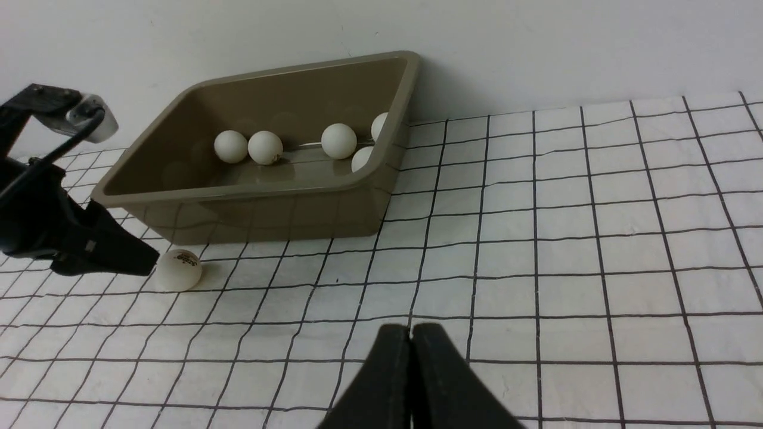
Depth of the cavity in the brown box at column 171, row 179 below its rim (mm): 90
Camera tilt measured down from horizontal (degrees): 38
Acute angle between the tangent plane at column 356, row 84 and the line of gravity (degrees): 4
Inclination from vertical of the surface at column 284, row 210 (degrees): 16
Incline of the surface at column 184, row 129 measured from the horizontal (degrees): 82
